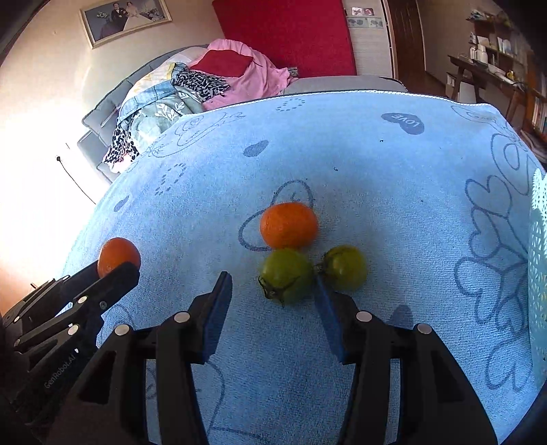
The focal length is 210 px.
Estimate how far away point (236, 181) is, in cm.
23.1
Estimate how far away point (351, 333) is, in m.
0.068
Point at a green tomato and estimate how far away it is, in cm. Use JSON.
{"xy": [285, 278], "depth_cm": 11.0}
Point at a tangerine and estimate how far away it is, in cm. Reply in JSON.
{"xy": [287, 224], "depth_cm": 13.4}
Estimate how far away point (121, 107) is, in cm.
86.5
